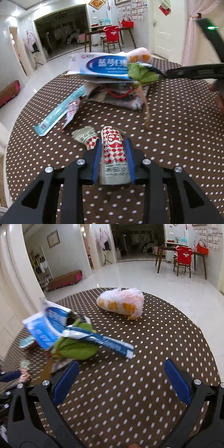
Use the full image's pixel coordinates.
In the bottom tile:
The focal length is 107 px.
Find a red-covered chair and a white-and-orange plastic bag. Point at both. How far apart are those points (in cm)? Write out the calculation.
Red-covered chair: at (183, 258), depth ~ 174.2 cm
White-and-orange plastic bag: at (121, 303), depth ~ 18.1 cm
Difference in the image plane ~ 216.3 cm
Depth difference = 174.2 - 18.1 = 156.1 cm
Distance = sqrt(difference in the image plane**2 + depth difference**2) = sqrt(216.3**2 + 156.1**2) = 266.7 cm
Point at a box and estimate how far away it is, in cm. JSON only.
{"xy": [100, 341], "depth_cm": 13.4}
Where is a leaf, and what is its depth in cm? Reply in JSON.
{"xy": [76, 349], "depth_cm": 13.6}
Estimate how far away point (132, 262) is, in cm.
344.8
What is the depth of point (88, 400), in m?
0.111
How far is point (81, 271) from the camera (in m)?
2.666
